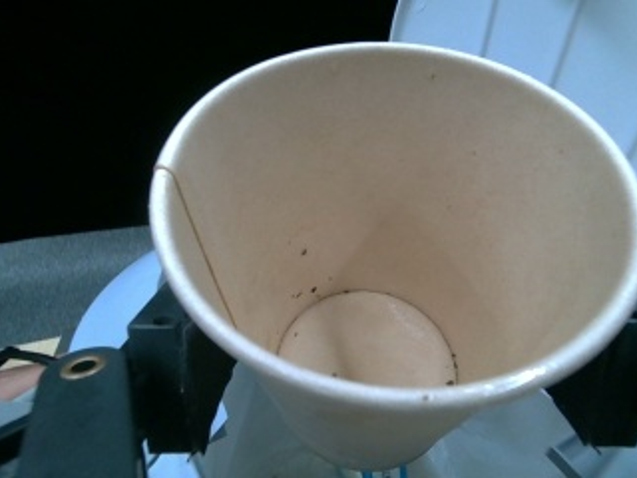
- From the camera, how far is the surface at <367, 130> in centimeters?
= 9.8
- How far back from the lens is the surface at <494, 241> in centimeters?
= 9.7
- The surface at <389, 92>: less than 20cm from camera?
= yes
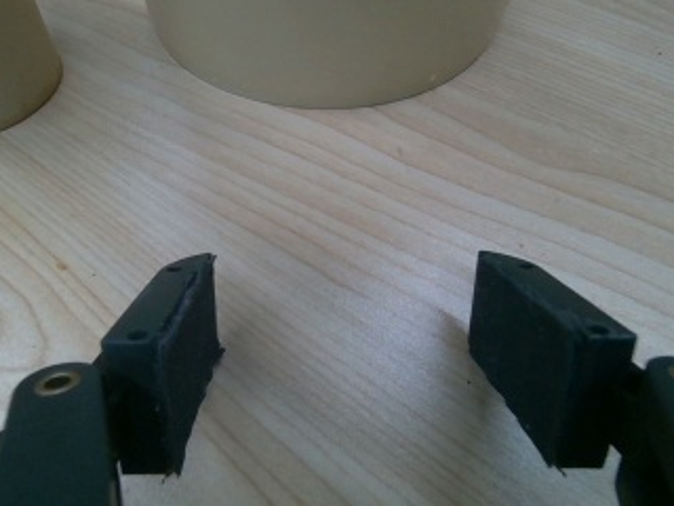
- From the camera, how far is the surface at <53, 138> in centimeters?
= 13.4
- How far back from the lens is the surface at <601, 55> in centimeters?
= 16.7
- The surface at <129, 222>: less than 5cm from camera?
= no
